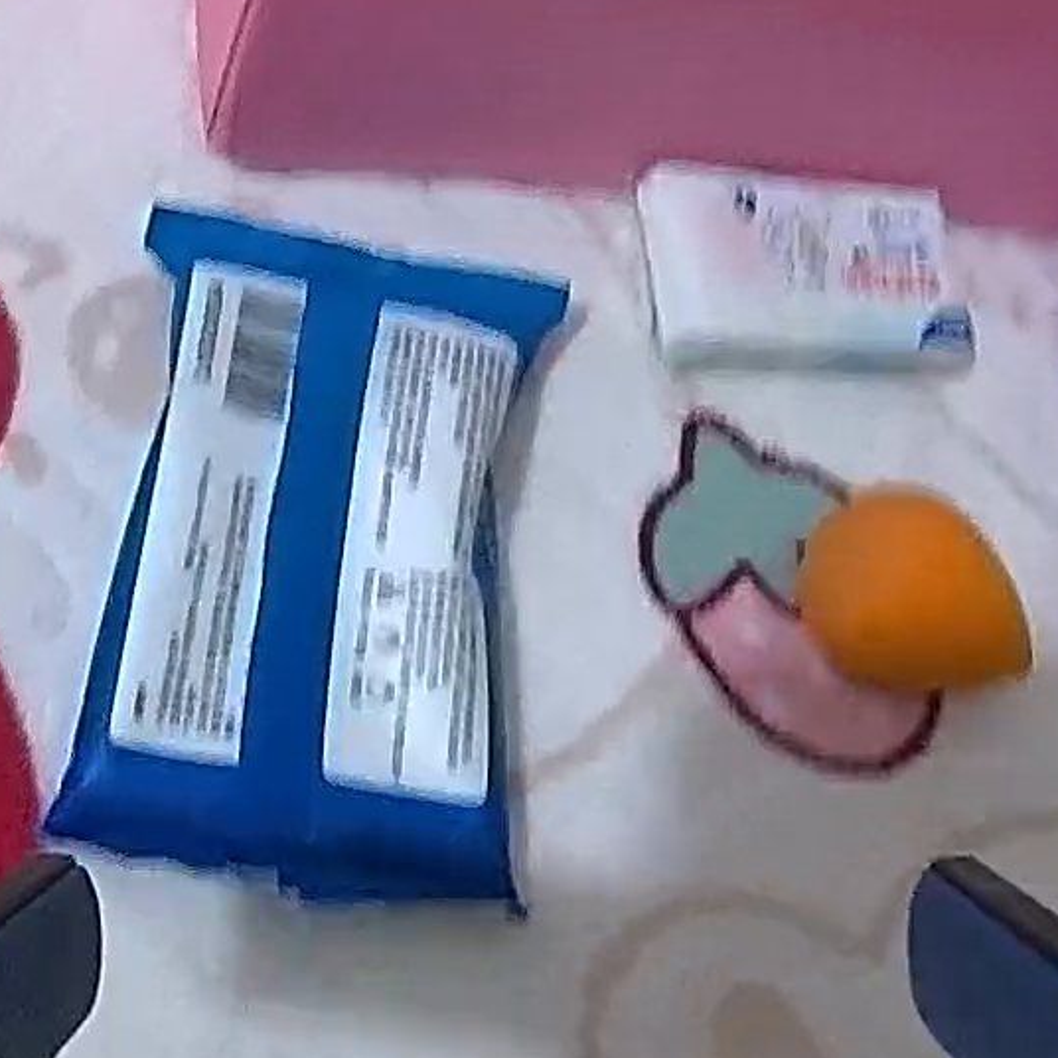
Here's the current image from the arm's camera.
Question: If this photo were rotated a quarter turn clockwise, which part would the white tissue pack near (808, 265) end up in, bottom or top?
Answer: bottom

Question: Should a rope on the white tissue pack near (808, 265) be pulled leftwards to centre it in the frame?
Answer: yes

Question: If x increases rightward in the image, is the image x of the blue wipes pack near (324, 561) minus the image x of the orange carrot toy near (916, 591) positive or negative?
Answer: negative

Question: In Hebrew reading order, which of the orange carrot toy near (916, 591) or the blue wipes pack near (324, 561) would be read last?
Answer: the blue wipes pack

